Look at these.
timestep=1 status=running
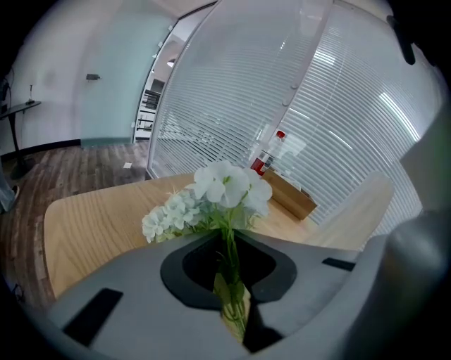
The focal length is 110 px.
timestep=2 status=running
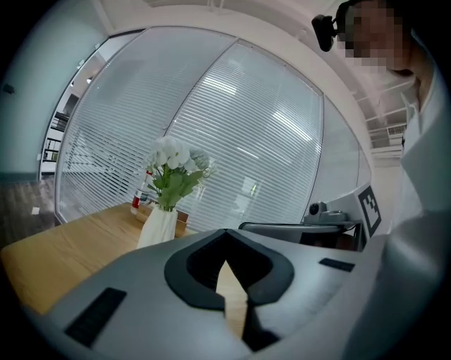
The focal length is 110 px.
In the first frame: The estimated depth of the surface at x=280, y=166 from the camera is 18.7 inches.
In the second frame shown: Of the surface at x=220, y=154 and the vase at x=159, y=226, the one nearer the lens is the vase at x=159, y=226.
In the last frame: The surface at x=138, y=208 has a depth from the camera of 14.9 inches.
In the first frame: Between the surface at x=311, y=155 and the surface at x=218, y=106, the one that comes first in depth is the surface at x=311, y=155.
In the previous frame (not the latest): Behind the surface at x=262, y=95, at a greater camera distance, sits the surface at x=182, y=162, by 15.3 inches.
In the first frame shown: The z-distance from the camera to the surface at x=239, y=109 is 19.7 inches.
